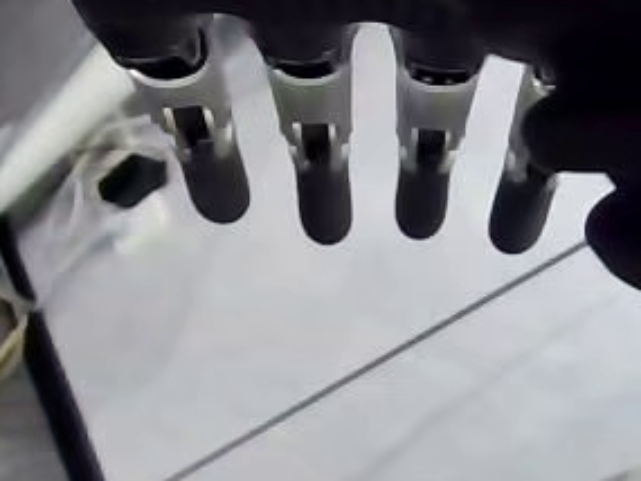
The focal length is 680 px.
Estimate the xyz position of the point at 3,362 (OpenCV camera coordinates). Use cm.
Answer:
(-40.4, 15.9, 88.5)

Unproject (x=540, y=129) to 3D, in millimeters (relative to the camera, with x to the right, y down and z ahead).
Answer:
(20, -10, 62)

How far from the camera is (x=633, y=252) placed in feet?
0.202

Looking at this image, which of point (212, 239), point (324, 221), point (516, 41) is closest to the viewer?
point (516, 41)

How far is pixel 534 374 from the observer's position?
0.608 metres

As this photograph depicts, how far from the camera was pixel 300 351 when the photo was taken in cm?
73.3

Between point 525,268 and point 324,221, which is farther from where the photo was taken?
point 525,268

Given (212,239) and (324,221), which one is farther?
(212,239)

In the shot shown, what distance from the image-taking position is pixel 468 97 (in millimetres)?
151

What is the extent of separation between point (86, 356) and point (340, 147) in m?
0.800

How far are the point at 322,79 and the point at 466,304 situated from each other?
1.772 feet

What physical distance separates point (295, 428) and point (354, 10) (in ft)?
2.245

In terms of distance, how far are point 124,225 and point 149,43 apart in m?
0.801

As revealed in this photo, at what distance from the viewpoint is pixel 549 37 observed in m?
0.056

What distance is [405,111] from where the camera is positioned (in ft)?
0.503

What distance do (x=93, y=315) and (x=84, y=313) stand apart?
0.017 meters

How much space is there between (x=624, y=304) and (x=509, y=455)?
17.4 centimetres

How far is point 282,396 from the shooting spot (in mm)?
735

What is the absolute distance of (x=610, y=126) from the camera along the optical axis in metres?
0.056

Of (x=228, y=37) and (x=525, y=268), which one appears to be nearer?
(x=525, y=268)

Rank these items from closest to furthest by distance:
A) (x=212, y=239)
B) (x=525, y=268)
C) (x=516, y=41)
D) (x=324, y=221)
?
(x=516, y=41) → (x=324, y=221) → (x=525, y=268) → (x=212, y=239)

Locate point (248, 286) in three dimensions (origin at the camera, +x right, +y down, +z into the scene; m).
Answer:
(-0.081, 0.054, 0.779)

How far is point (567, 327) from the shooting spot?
60.2cm
